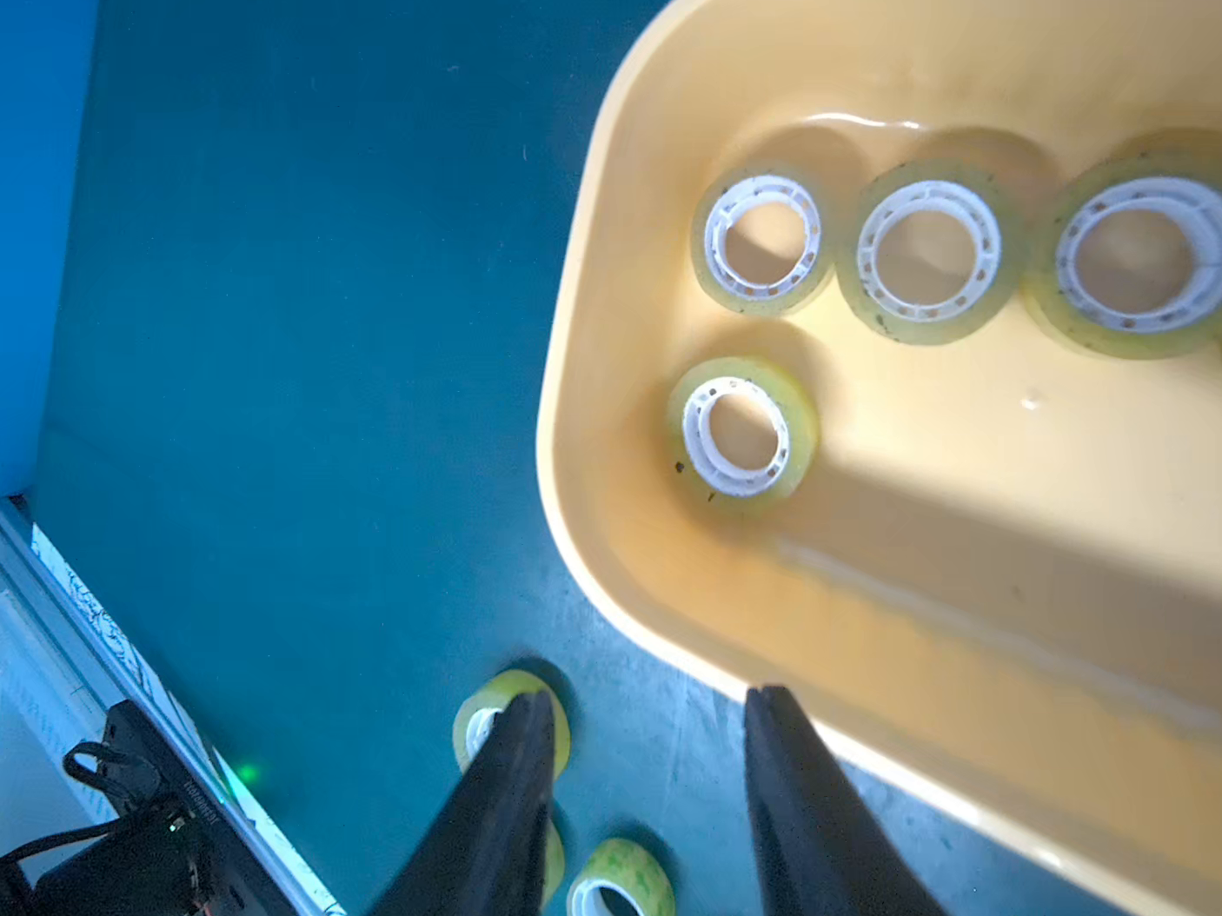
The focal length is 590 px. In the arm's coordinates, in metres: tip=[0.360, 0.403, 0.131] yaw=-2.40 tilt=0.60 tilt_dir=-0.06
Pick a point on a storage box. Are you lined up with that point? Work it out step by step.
Storage box: pixel (579, 269)
Spot straight below the gripper: (770, 570)
Offset right in the picture: about -0.037 m
Offset up in the picture: about 0.081 m
Picture right, in the arm's axes = (cos(yaw), sin(yaw)) = (cos(-2.40), sin(-2.40)) = (-0.737, -0.675)
Picture up, in the arm's axes = (-sin(yaw), cos(yaw)) = (0.675, -0.737)
Move = offset right * picture right + offset up * picture up = -0.037 * (-0.737, -0.675) + 0.081 * (0.675, -0.737) = (0.082, -0.035) m
Goal = tip + move = (0.360, 0.403) + (0.082, -0.035) = (0.442, 0.368) m
Length of the move = sqrt(0.082^2 + (-0.035)^2) = 0.089 m
Lined up (within 0.02 m)? 0.089 >= 0.02, so no
